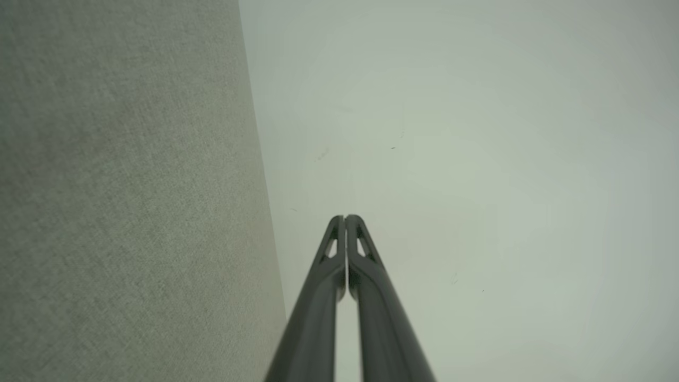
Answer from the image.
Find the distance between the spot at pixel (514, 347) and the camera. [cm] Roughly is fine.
I'd estimate 79 centimetres.
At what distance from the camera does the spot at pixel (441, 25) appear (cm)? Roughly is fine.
It's roughly 48 centimetres from the lens.
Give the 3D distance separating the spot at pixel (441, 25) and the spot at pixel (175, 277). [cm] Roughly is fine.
Roughly 56 centimetres.
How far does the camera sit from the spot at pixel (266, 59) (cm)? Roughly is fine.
About 51 centimetres from the camera.
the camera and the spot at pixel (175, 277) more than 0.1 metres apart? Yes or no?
yes
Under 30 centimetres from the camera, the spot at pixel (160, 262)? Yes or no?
yes
